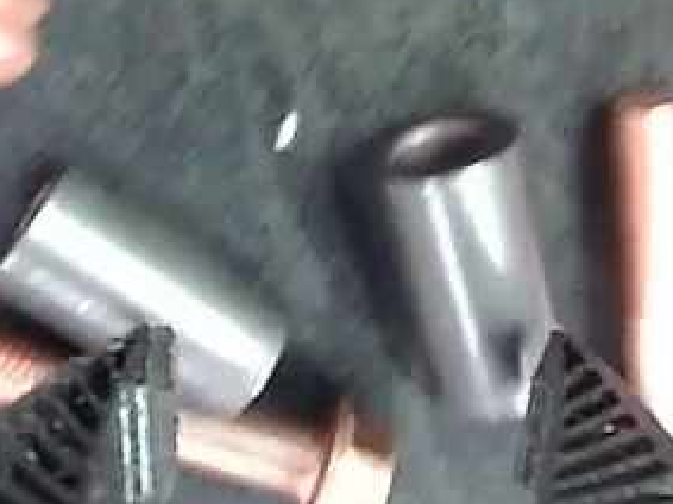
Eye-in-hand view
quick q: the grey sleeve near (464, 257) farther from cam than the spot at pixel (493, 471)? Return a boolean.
false
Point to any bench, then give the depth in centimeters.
not in this picture
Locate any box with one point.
no box in view
